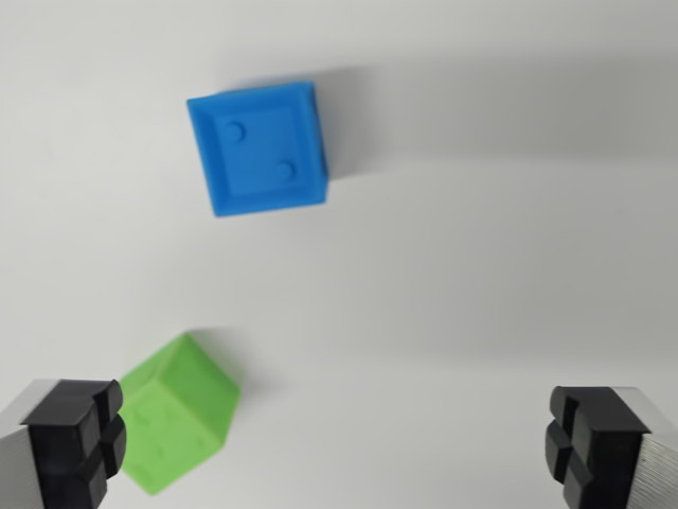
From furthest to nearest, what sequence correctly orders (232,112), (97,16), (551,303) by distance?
(551,303), (97,16), (232,112)

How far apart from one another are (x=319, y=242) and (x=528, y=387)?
16.0 cm

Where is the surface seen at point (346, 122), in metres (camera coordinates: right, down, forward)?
(0.000, -0.072, 0.287)

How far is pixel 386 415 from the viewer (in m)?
0.34

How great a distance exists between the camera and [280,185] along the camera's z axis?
0.821 ft

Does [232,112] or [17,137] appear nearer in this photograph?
[232,112]

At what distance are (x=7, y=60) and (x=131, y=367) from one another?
0.18 m

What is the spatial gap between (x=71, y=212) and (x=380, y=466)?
245 millimetres

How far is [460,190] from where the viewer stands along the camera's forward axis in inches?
11.74

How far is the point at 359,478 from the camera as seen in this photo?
0.36m

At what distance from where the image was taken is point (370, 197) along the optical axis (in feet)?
0.98

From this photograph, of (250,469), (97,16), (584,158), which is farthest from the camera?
(250,469)

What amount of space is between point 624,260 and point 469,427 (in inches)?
5.48

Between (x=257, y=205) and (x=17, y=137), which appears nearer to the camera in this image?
(x=257, y=205)

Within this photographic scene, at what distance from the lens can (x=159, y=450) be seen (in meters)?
0.29

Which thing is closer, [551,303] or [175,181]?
[175,181]

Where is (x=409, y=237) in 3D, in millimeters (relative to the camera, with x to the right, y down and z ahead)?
(36, -11, 306)

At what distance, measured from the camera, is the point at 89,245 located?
1.008 ft

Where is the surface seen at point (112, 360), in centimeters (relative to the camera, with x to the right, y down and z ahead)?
(-14.3, 6.3, 33.0)

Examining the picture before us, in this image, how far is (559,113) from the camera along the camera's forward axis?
0.29 meters

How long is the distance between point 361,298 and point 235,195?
0.10 meters

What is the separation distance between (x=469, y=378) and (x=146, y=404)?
0.618ft

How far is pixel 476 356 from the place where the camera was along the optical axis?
13.00 inches
